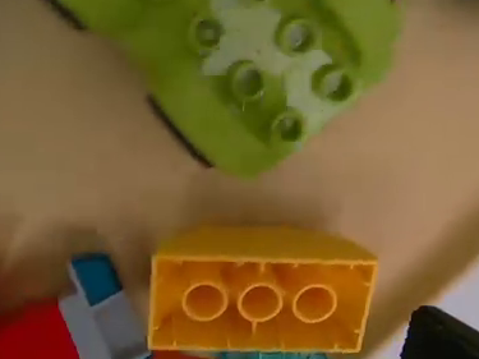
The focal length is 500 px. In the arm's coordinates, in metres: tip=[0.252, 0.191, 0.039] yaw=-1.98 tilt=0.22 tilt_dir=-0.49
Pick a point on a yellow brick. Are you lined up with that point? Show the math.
Yellow brick: pixel (261, 286)
Going straight down, the gripper lands at: (167, 212)
Offset right in the image ~ 0.029 m
Offset up in the image ~ -0.020 m
Image right, in the arm's axes = (cos(yaw), sin(yaw)) = (cos(-1.98), sin(-1.98)) = (-0.398, -0.917)
Image up, in the arm's axes = (-sin(yaw), cos(yaw)) = (0.917, -0.398)
Move = offset right * image right + offset up * image up = 0.029 * (-0.398, -0.917) + (-0.020) * (0.917, -0.398) = (-0.030, -0.019) m
New position = tip + move = (0.252, 0.191) + (-0.030, -0.019) = (0.222, 0.172) m
Length of the move = sqrt((-0.030)**2 + (-0.019)**2) = 0.036 m
Lined up (within 0.02 m)? 0.036 >= 0.02, so no
